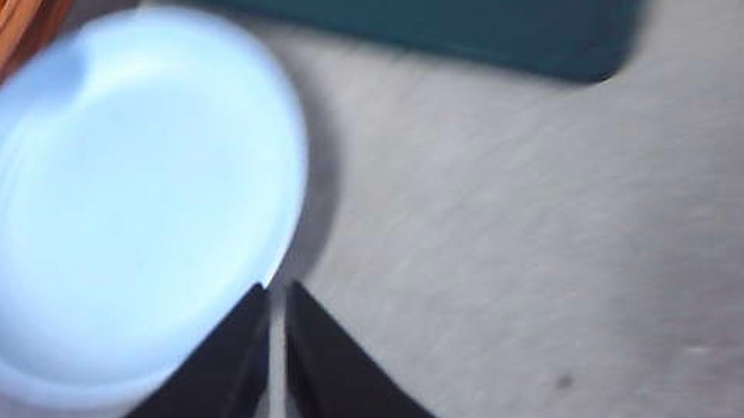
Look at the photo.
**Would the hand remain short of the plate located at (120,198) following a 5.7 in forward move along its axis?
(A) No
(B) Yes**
B

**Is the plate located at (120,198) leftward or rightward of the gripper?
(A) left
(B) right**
A

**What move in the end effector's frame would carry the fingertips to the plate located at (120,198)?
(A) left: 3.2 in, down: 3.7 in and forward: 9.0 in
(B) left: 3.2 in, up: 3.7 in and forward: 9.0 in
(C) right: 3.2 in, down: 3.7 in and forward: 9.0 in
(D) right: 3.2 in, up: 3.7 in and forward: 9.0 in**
A

